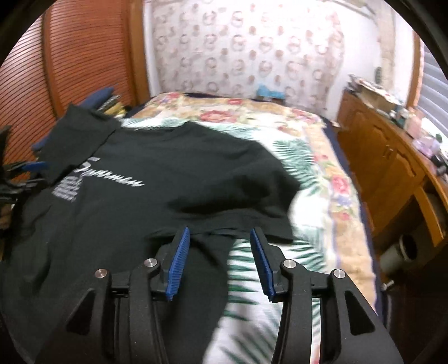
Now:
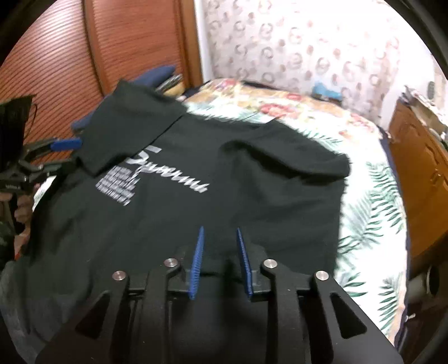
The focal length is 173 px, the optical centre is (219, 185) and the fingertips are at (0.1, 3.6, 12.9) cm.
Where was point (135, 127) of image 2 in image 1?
[80, 143]
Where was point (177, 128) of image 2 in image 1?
[112, 140]
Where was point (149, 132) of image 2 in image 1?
[89, 146]
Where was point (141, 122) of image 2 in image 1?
[85, 138]
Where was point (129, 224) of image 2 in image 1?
[75, 216]
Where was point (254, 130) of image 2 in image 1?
[170, 133]
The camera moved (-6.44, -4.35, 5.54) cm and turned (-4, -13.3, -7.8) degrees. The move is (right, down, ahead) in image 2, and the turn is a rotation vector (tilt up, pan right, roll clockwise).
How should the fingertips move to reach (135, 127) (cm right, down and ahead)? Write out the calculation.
Match in image 1: (80, 143)
Lens distortion: too large to triangulate
Depth by eye ~ 27.6 cm
Right of the camera ~ -15.3 cm
Down from the camera ~ -10.6 cm
From the fingertips = (right, down, depth) - fingertips = (-15.3, -10.6, 27.6) - (0.1, 3.6, 12.9) = (-15.4, -14.2, 14.7) cm
Is that point where the fingertips would close? no
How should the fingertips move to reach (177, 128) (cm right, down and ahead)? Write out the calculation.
Match in image 1: (112, 140)
Lens distortion: too large to triangulate
Depth by eye ~ 28.7 cm
Right of the camera ~ -7.4 cm
Down from the camera ~ -10.1 cm
From the fingertips = (right, down, depth) - fingertips = (-7.4, -10.1, 28.7) - (0.1, 3.6, 12.9) = (-7.5, -13.7, 15.8) cm
Is that point where the fingertips would close? no
